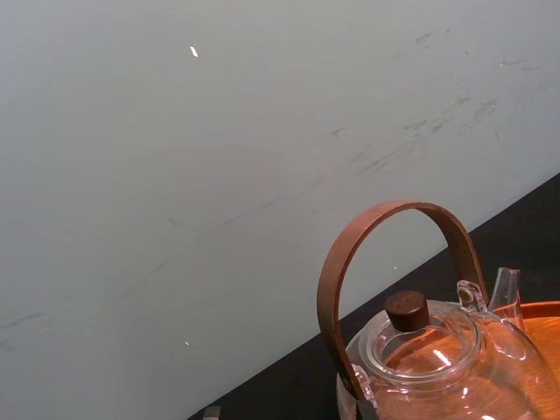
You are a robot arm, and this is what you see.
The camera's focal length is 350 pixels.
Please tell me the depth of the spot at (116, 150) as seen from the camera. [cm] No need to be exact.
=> 36 cm
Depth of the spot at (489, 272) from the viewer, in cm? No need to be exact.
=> 40 cm
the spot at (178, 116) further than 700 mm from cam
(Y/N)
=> N
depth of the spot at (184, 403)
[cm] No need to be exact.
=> 42 cm
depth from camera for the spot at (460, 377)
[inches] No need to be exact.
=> 7 in
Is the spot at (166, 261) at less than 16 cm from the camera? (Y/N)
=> N
